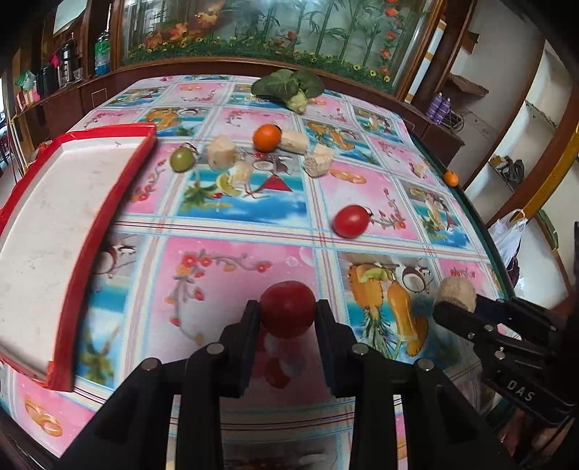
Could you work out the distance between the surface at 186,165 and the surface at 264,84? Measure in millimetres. around 282 millimetres
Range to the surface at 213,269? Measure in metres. around 0.156 metres
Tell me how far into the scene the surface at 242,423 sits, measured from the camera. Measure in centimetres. around 9.9 centimetres
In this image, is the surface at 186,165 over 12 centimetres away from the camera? yep
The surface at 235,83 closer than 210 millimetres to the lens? nope
